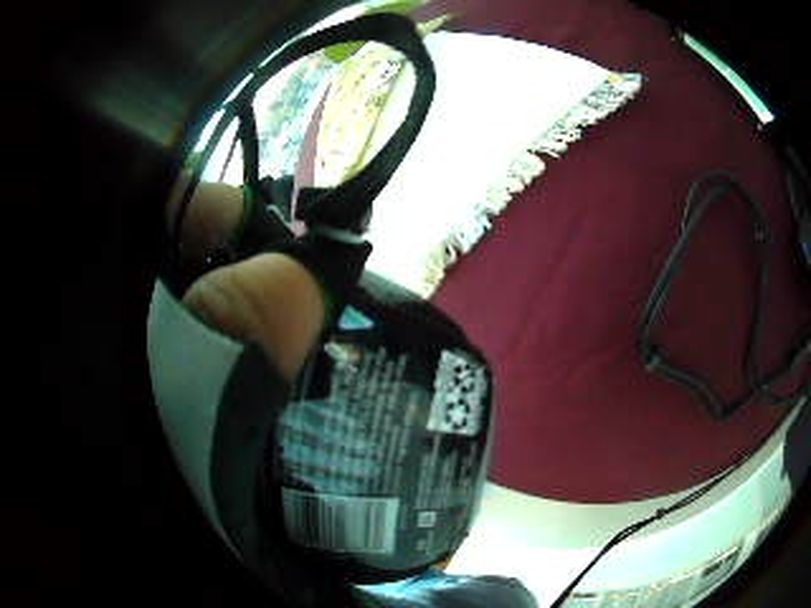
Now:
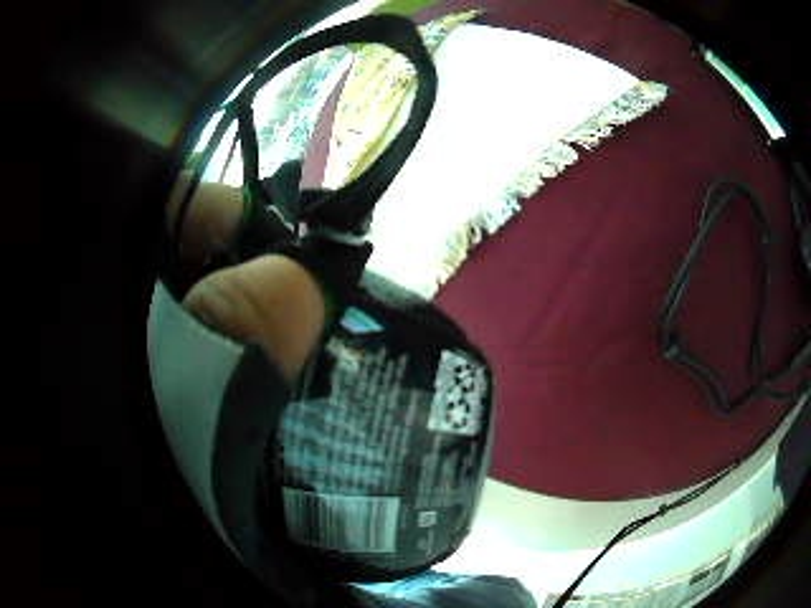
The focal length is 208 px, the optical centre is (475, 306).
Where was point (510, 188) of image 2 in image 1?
[480, 206]
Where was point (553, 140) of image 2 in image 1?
[518, 151]
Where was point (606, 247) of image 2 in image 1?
[580, 259]
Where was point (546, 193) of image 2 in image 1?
[515, 208]
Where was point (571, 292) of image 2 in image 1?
[547, 307]
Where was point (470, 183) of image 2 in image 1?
[442, 203]
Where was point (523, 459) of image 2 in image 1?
[518, 465]
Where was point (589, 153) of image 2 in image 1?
[556, 160]
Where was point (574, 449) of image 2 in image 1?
[565, 456]
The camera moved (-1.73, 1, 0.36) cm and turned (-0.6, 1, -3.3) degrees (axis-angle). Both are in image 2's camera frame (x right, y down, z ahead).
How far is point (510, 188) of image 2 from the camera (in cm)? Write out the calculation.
Match in image 1: (480, 206)
Lens distortion: too large to triangulate
Estimated depth: about 11.4 cm
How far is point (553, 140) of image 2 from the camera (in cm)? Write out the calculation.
Match in image 1: (518, 151)
Lens distortion: too large to triangulate
Estimated depth: about 9.1 cm
